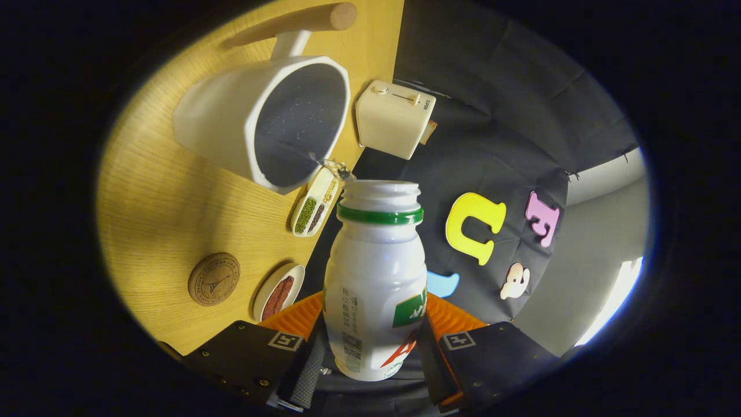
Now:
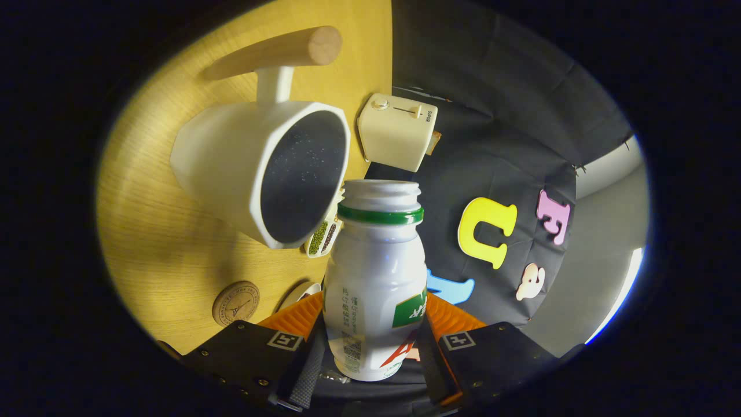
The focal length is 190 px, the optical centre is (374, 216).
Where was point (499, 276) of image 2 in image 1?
[485, 273]
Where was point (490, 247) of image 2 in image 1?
[477, 242]
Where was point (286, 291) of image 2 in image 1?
[268, 270]
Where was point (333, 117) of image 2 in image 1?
[337, 75]
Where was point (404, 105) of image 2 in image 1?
[403, 92]
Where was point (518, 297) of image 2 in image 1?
[502, 296]
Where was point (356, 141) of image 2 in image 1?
[352, 123]
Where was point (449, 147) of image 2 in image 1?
[443, 140]
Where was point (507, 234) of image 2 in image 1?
[495, 231]
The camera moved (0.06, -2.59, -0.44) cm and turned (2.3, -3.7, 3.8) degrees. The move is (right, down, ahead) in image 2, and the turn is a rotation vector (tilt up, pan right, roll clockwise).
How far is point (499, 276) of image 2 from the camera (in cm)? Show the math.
Same point in image 1: (485, 273)
Lens distortion: too large to triangulate
Depth ≈ 69.3 cm
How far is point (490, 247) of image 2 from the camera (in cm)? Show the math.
Same point in image 1: (477, 242)
Lens distortion: too large to triangulate
Depth ≈ 71.2 cm
